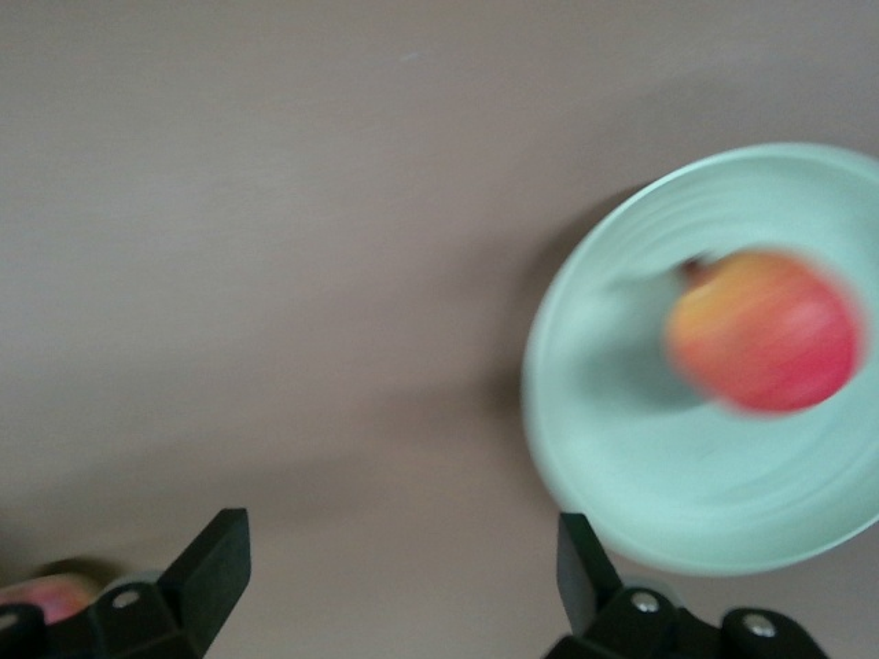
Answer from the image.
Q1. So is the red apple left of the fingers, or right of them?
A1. right

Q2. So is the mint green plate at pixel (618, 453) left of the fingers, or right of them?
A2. right

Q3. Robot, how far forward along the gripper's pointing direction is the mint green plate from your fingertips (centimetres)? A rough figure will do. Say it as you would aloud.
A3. thirteen centimetres

